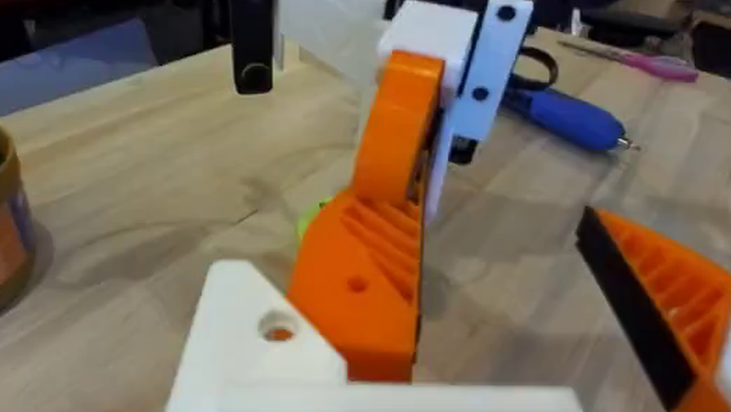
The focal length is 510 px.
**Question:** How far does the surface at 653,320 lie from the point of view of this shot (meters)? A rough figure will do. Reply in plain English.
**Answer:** Measured from the camera, the surface at 653,320 is 0.13 m away.

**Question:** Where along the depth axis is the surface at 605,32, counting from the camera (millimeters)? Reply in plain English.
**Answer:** The distance between the lens and the surface at 605,32 is 1392 mm.

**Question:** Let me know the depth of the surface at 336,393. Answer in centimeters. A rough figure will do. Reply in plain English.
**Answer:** The range from the camera to the surface at 336,393 is 11 cm.

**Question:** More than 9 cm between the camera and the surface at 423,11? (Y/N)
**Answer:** Y

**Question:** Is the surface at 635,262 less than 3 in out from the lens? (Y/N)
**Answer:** N

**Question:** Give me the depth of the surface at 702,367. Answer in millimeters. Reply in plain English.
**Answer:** The surface at 702,367 lies at roughly 113 mm from the camera.

